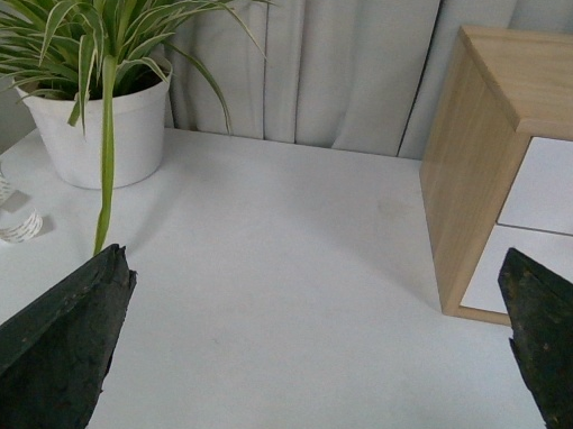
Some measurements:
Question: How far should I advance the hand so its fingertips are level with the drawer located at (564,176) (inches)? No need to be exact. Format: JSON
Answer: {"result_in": 8}

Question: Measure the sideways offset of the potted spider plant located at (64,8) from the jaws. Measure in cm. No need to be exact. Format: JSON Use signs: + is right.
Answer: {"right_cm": -18}

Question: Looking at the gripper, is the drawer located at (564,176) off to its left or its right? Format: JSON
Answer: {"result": "right"}

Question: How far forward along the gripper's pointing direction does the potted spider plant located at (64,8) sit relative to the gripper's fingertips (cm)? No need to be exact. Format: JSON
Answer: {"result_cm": 31}

